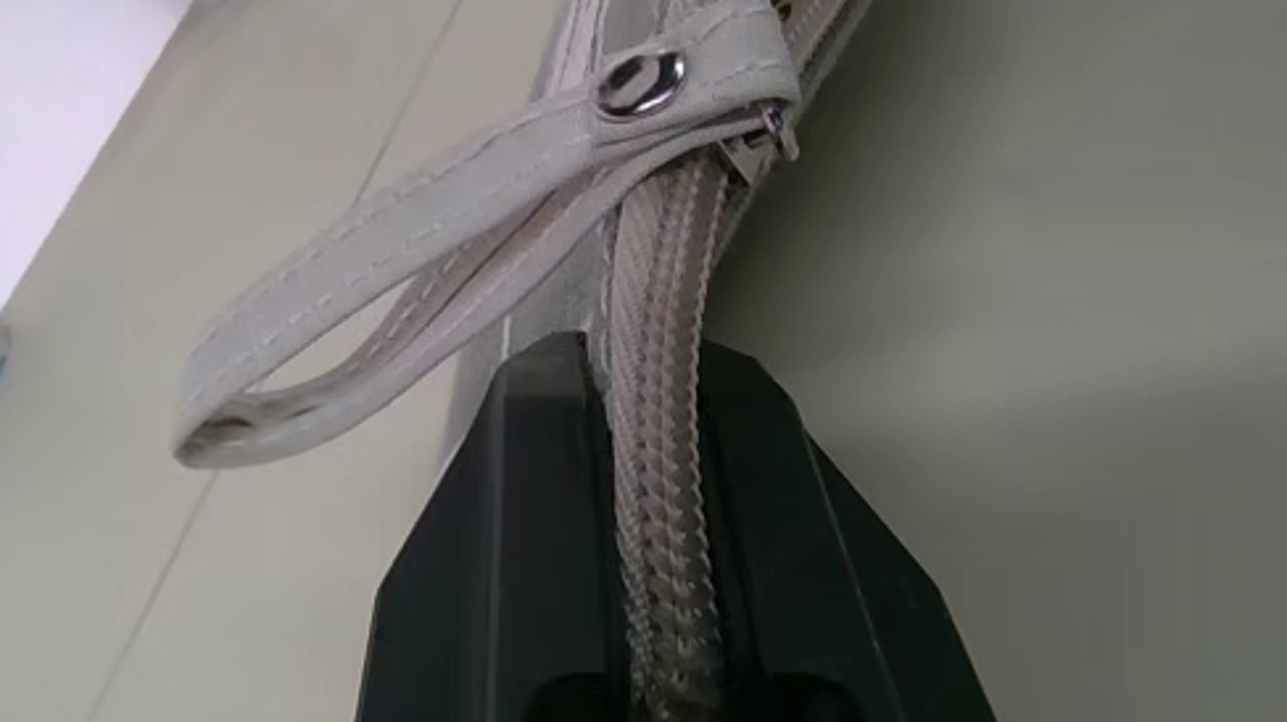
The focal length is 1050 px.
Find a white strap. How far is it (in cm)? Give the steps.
Position in the image: (481, 220)
Opposite edges: (427, 165), (524, 297)
Size in the image = sqrt((524 - 427)**2 + (297 - 165)**2) = 164 px
Physical size ~ 1.4 cm
Distance from the camera = focal length * physical size / size in the image = 1050 * 1.4 / 164 = 9.0 cm
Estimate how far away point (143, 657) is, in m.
0.273
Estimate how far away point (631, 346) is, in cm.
7.3
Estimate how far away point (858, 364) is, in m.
0.144
